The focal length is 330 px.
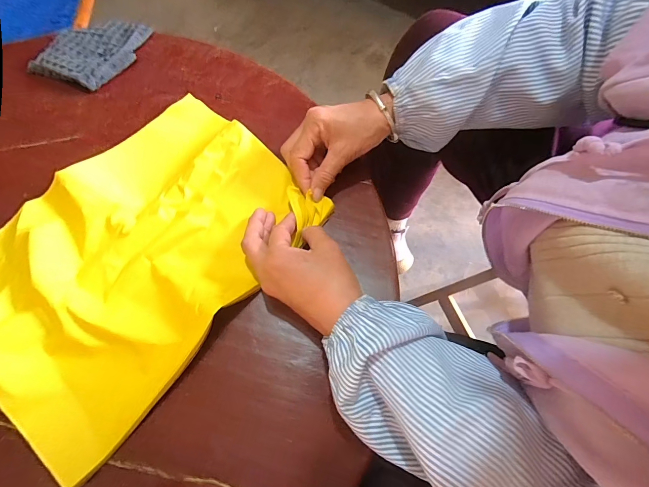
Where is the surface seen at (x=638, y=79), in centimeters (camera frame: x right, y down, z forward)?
(19.9, -10.4, 21.1)

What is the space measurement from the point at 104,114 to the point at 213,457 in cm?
43.0

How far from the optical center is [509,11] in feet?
1.043

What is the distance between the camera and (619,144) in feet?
0.622

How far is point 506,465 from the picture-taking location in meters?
0.220

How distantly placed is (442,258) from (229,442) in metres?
0.736

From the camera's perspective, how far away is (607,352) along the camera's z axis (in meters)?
0.189

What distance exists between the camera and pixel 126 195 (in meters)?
0.368

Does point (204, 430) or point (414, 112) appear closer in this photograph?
point (204, 430)

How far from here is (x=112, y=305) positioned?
0.325 meters

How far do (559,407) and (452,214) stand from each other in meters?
0.802

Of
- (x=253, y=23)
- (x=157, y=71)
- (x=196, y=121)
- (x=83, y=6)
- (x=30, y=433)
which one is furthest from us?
(x=253, y=23)

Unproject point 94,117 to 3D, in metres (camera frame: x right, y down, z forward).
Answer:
(-0.300, -0.165, 0.435)

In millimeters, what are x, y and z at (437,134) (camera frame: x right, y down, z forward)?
(124, -120, 365)

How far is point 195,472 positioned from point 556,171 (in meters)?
0.371

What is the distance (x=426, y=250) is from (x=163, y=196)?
0.700 metres

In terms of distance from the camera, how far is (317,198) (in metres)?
0.377

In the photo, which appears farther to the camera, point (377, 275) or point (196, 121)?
point (196, 121)

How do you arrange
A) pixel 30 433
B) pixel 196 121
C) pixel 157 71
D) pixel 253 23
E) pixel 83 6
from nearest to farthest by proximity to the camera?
pixel 30 433 → pixel 196 121 → pixel 157 71 → pixel 83 6 → pixel 253 23

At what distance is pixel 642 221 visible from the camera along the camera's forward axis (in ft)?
0.626

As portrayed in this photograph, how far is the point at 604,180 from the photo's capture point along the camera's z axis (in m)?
0.204

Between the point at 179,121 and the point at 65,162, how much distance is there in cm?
14.6

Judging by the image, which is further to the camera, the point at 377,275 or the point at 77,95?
the point at 77,95
